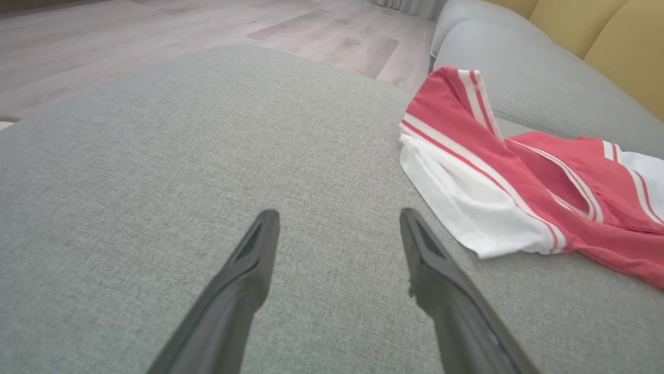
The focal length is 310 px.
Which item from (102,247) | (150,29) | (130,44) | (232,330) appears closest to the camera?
(232,330)

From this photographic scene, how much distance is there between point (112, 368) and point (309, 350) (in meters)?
0.090

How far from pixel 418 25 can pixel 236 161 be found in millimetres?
3179

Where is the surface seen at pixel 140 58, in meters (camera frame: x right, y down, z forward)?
(-0.755, -0.508, 1.204)

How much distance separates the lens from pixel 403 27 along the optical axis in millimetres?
2658

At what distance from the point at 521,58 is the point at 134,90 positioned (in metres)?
0.918

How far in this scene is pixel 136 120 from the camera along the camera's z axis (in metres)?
0.259

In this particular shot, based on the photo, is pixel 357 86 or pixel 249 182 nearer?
pixel 249 182

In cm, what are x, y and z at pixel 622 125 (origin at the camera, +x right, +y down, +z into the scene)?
(58.9, -12.6, 58.8)

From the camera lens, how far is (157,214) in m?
0.191

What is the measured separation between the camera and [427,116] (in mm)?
286

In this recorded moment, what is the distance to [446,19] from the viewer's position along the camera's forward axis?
68.51 inches

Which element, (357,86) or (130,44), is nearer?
(357,86)

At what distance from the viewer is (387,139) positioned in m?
0.293

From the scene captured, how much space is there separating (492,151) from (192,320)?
0.868 ft

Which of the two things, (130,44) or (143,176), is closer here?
(143,176)

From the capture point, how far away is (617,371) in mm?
160

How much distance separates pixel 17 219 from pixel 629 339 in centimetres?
37.9

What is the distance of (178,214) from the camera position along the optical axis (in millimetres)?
193

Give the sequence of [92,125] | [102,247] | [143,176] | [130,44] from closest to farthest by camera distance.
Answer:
1. [102,247]
2. [143,176]
3. [92,125]
4. [130,44]

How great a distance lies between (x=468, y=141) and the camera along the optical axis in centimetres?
26.7

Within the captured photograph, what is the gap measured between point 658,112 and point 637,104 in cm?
13.9

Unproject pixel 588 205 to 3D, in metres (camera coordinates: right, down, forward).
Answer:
(0.216, 0.015, 0.247)
